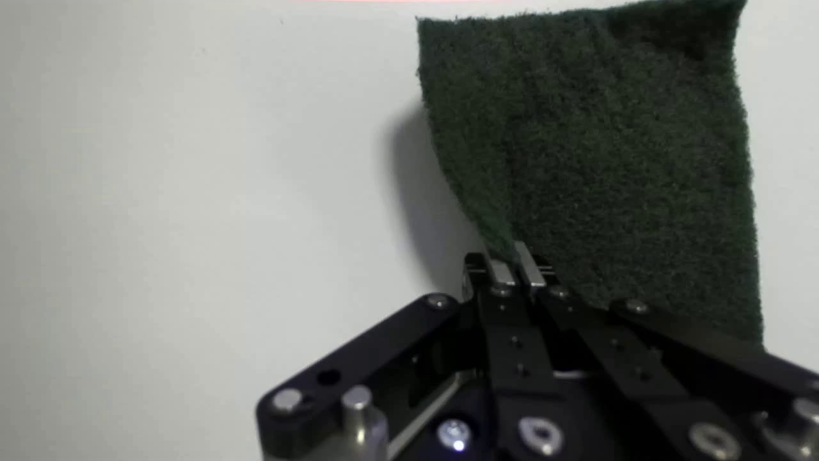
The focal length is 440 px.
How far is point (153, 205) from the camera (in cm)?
17.3
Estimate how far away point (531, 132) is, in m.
0.17
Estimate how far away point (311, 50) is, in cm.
16.3
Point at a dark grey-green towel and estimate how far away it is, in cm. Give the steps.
Pixel: (614, 140)
Endpoints: (450, 185), (751, 169)
Size in the image = sqrt((751 - 450)^2 + (185 - 169)^2) = 301 px
Real size ≈ 10.7 cm
Distance from the camera = focal length * real size / size in the image = 440 * 10.7 / 301 = 15.6 cm
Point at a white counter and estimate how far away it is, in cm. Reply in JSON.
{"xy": [191, 224], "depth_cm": 17.4}
